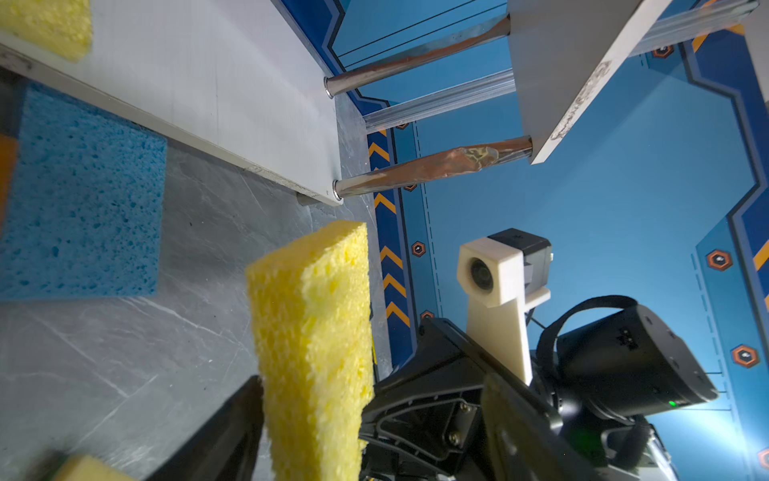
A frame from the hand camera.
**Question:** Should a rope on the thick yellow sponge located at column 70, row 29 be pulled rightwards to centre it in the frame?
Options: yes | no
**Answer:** yes

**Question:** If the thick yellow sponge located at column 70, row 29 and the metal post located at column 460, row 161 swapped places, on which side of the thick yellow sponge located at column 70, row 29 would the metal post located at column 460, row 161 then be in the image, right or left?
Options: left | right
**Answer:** left

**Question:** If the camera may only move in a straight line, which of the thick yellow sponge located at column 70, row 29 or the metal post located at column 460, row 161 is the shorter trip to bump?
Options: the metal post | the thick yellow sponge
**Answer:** the thick yellow sponge

